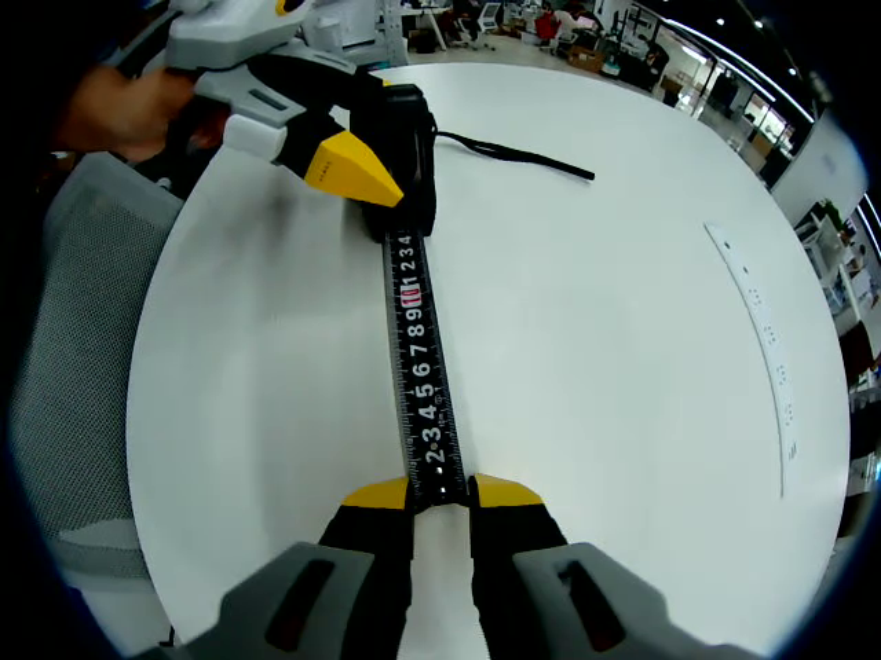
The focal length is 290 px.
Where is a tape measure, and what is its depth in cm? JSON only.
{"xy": [430, 439], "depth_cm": 11.5}
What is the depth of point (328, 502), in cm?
12.0
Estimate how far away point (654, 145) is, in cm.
25.2
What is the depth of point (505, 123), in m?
0.237
